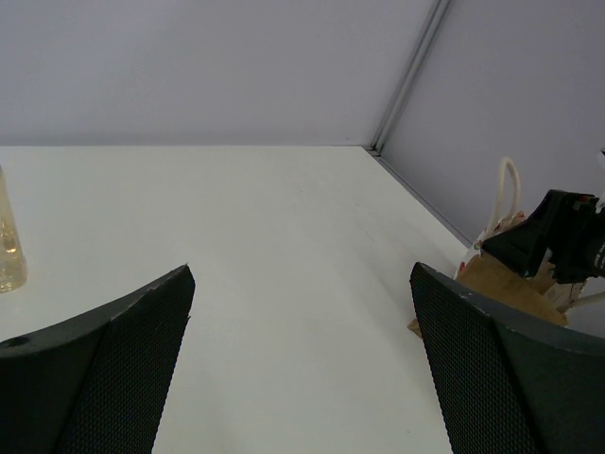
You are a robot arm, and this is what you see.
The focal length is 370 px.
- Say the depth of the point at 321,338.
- approx. 483 mm
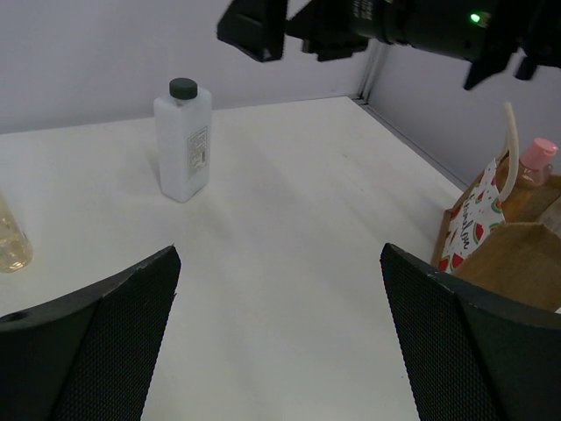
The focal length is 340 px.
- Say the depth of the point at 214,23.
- approx. 646 mm
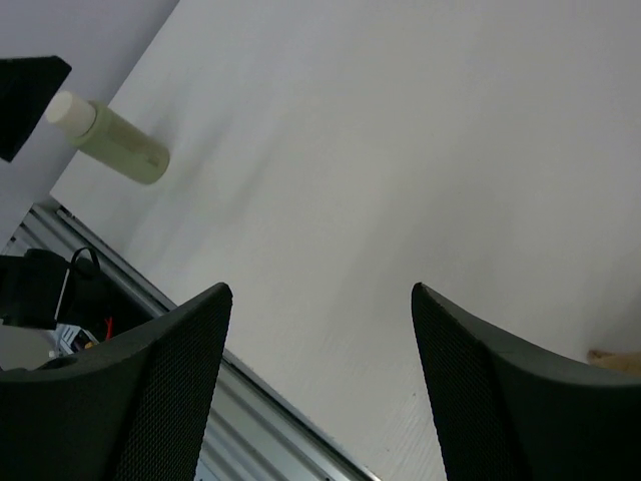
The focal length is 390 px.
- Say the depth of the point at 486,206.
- approx. 387 mm
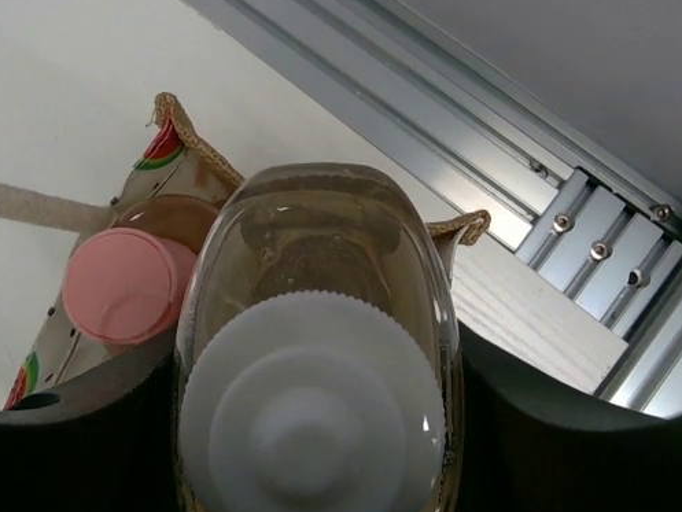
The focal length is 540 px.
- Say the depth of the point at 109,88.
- approx. 351 mm
